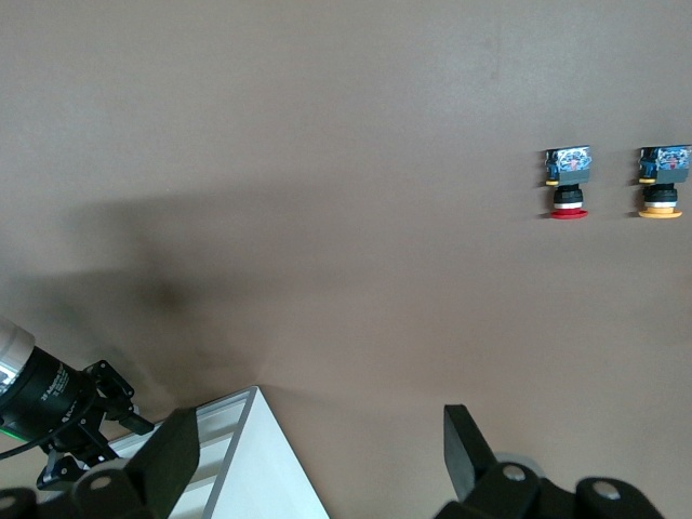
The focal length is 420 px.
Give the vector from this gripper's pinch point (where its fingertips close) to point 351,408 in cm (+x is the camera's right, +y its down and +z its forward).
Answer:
(1.5, 14.0, 40.4)

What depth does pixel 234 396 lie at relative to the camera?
0.556m

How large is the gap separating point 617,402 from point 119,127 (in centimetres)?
71.3

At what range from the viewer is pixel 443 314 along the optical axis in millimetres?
524

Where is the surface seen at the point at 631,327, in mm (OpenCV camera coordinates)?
(359, 83, 524)

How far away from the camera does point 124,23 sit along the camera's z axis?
43.2cm

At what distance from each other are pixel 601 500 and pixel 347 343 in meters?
0.454

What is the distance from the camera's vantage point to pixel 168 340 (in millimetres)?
540

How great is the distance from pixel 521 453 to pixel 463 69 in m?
0.513

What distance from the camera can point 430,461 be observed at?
594mm

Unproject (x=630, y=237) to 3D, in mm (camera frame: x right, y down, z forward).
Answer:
(333, -28, 490)

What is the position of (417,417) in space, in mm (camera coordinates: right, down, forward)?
(95, 215, 571)

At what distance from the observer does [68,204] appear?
490 millimetres

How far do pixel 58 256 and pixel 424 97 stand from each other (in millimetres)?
473

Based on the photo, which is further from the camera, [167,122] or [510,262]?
[510,262]

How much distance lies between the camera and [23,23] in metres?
0.434

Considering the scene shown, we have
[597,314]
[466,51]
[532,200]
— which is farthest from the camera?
[597,314]

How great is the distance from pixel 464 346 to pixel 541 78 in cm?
32.4

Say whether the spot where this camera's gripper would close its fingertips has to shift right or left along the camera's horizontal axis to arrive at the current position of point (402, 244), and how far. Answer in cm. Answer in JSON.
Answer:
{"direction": "right", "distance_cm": 7.5}

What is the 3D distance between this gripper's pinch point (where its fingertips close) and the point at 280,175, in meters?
0.356

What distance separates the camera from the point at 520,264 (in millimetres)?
502

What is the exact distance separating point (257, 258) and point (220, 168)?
114 millimetres

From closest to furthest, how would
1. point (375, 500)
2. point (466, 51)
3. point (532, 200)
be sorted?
point (466, 51) → point (532, 200) → point (375, 500)

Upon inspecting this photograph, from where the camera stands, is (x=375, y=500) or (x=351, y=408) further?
(x=375, y=500)

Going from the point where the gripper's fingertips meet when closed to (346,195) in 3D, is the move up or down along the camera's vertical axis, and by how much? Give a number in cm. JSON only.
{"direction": "up", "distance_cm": 13.6}

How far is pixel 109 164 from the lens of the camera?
47.6cm

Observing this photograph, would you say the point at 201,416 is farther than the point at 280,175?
Yes
